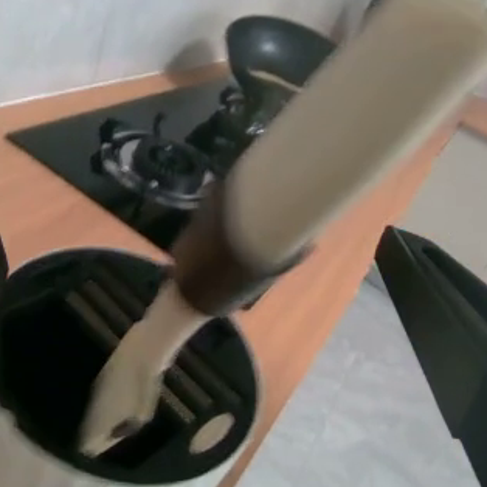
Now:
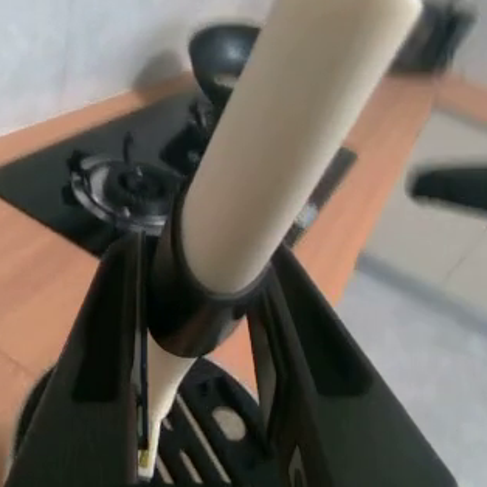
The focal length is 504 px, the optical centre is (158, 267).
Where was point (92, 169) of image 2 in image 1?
[123, 140]
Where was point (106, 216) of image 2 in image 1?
[133, 185]
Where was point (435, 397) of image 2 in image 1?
[432, 416]
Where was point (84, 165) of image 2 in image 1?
[116, 134]
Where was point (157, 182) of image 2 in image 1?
[186, 159]
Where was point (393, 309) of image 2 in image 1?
[397, 326]
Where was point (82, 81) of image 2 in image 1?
[118, 57]
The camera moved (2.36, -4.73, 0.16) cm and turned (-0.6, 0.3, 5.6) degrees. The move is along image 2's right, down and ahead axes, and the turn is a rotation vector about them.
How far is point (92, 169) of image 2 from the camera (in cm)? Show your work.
Same point in image 1: (123, 140)
Lens distortion: small
Without the rotation = (123, 140) rotated by (0.6, -0.3, -5.6) degrees = (108, 138)
Parallax in y = 138 - 169 = -31 px
Pixels from centre = 138 - 267 = -129 px
Depth = (focal length * move down - pixels from centre * move ahead) / parallax = (504 * (-4.73) - (-129) * 0.16) / (-31) = (-2383.92 - (-20.64)) / (-31) = -2363.28 / (-31) = 76.2 cm
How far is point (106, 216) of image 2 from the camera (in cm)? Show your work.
Same point in image 1: (133, 185)
Lens distortion: small
Without the rotation = (133, 185) rotated by (0.6, -0.3, -5.6) degrees = (122, 183)
Parallax in y = 183 - 216 = -33 px
Pixels from centre = 183 - 267 = -84 px
Depth = (focal length * move down - pixels from centre * move ahead) / parallax = (504 * (-4.73) - (-84) * 0.16) / (-33) = (-2383.92 - (-13.44)) / (-33) = -2370.48 / (-33) = 71.8 cm
